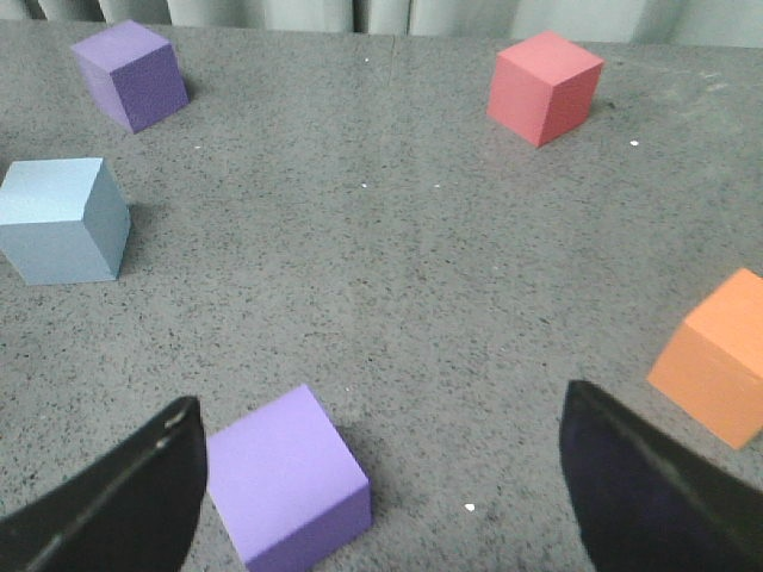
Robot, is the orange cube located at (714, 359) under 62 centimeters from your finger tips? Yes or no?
yes
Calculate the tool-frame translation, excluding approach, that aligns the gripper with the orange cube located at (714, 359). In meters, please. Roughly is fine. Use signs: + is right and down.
(0.17, 0.08)
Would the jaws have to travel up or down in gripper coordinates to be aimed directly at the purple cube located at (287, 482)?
down
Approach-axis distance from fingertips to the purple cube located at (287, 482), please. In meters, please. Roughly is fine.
0.11
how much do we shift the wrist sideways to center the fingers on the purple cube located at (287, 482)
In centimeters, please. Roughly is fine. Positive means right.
-4
